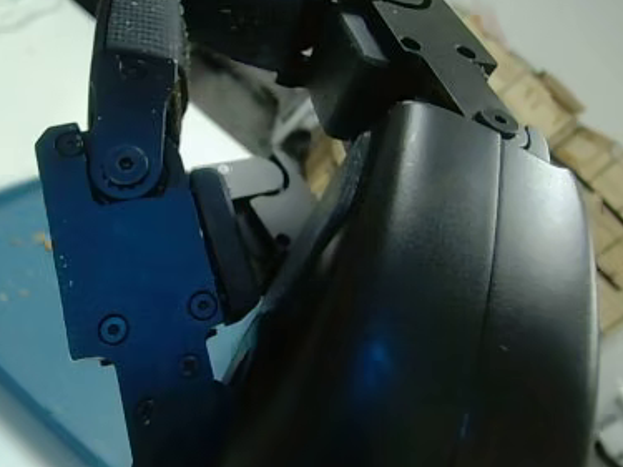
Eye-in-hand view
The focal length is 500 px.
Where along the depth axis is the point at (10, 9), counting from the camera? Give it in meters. The point at (10, 9) sits about 0.415 meters away.
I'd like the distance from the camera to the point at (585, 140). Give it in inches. It's roughly 105.8 inches from the lens.
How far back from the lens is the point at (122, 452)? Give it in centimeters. Somewhere near 21.3 centimeters.
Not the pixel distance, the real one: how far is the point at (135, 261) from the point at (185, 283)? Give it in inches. It's about 0.3 inches.
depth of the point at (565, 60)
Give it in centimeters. Roughly 277.1 centimeters from the viewpoint.
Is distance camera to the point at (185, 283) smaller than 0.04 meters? no
